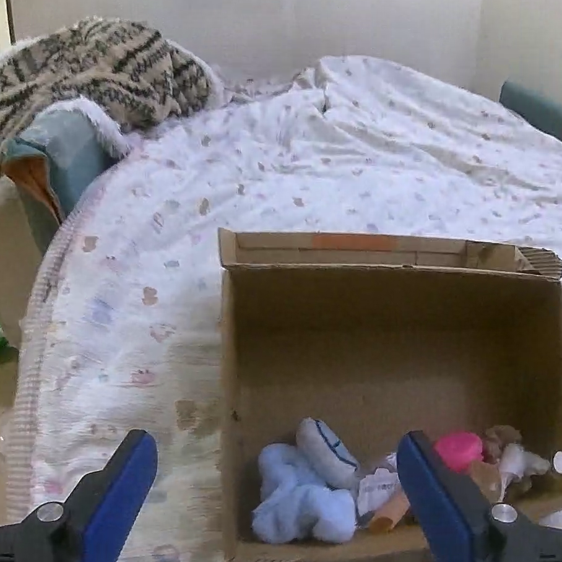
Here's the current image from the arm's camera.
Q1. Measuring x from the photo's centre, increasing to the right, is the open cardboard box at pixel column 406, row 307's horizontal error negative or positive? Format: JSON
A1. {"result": "positive"}

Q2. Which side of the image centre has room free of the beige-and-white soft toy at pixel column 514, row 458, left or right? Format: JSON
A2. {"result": "left"}

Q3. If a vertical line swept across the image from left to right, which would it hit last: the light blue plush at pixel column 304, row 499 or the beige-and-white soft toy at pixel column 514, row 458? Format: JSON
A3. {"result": "the beige-and-white soft toy"}

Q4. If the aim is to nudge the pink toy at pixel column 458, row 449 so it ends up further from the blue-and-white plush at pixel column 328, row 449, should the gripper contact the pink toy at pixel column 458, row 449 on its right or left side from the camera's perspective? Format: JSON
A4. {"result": "left"}

